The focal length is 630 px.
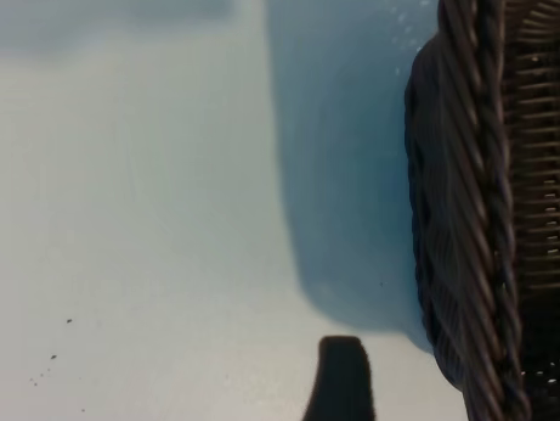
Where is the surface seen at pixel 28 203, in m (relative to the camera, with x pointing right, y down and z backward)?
(-0.121, -0.003, -0.301)

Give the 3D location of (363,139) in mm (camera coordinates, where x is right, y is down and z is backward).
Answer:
(44, -37, -328)

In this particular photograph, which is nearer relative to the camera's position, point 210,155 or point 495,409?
point 495,409

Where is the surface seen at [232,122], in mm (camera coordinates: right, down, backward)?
(-24, -44, -314)

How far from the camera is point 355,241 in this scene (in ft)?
1.096

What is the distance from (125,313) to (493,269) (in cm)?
18.3

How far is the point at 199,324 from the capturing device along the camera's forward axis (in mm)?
323

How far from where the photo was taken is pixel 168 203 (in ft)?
1.026

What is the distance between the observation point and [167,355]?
1.055 feet

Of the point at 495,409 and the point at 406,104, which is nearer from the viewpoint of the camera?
the point at 495,409

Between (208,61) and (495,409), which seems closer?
(495,409)

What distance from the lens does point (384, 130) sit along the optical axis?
32.9 cm

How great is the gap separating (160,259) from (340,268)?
3.68 inches

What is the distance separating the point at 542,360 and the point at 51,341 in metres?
0.245

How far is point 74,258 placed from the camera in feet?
1.008

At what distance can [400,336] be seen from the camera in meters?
0.346

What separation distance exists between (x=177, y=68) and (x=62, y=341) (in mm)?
145

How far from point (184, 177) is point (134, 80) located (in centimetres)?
5.3

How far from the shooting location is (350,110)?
12.78 inches

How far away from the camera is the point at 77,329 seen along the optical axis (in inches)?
12.26

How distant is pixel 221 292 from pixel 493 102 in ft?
0.572
